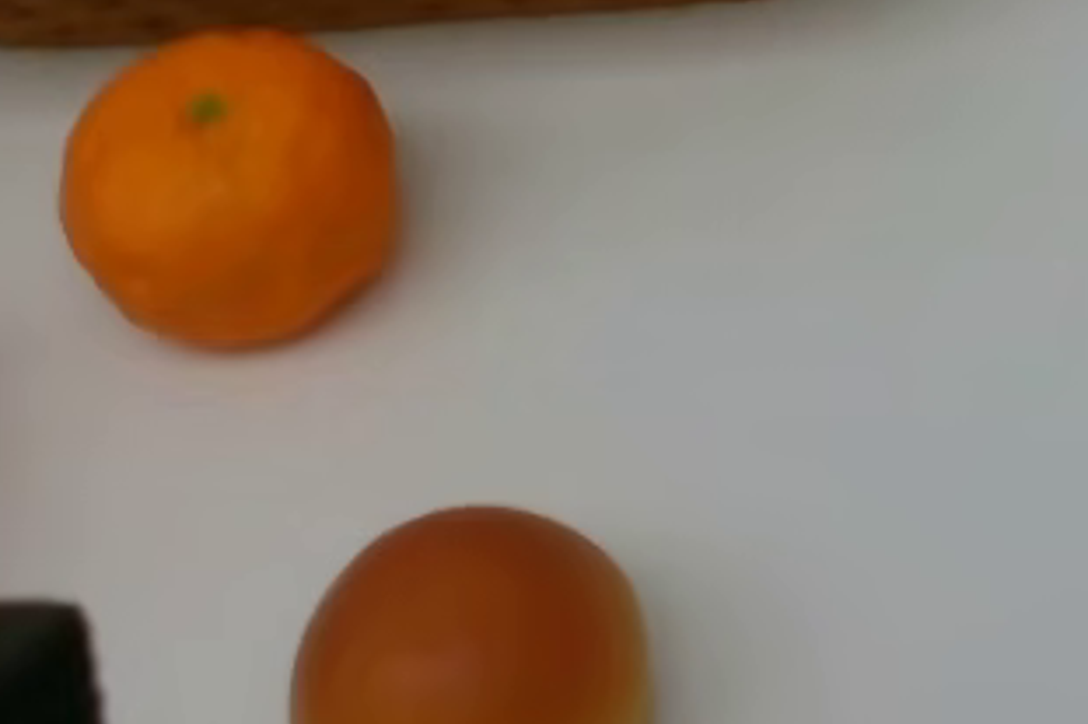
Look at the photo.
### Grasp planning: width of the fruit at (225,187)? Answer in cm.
7.0 cm.

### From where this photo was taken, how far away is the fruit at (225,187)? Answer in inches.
17.9 in.

